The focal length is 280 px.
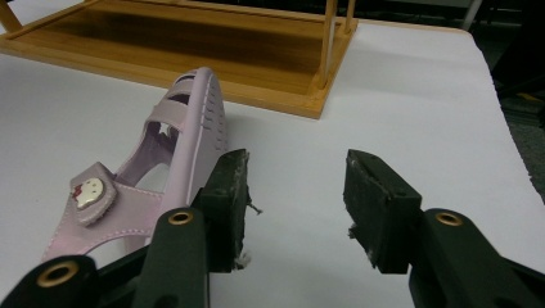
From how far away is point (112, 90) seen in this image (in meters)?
0.301

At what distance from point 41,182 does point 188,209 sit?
21.0 cm

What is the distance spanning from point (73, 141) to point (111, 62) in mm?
128

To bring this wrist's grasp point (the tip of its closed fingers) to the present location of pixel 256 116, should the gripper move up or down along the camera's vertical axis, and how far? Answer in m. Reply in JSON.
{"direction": "up", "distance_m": 0.042}

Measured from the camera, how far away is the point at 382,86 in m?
0.292

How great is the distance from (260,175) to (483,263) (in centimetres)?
16.7

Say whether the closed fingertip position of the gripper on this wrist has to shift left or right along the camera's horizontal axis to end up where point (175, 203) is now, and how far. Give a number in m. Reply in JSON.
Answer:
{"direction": "left", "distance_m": 0.054}

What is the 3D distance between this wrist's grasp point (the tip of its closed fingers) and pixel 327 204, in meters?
0.090

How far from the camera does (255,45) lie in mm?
353

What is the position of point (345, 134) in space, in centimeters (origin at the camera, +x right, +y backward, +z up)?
(6.3, -24.3, 1.7)

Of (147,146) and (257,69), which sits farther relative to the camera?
(257,69)

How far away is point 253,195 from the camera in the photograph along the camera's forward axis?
0.656 ft

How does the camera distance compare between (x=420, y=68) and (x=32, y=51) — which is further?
(x=32, y=51)

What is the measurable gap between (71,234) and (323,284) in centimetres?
12.6

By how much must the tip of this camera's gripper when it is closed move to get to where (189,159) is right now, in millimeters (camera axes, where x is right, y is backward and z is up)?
(-52, -33, 3)

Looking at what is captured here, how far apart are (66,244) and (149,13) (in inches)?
17.01

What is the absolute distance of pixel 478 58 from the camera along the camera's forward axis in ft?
1.077

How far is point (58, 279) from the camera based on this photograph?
0.053 meters

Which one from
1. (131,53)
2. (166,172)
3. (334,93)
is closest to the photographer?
(166,172)

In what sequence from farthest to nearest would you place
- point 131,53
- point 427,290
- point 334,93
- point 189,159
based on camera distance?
point 131,53
point 334,93
point 189,159
point 427,290

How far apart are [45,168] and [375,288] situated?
0.257 metres

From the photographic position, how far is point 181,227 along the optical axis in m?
0.065

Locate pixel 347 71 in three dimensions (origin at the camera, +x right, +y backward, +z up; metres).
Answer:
(0.085, -0.314, 0.093)

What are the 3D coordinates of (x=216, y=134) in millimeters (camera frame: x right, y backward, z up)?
(-36, -180, 13)

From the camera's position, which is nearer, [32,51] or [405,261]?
[405,261]

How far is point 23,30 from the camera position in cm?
39.9

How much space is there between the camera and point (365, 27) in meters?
0.394
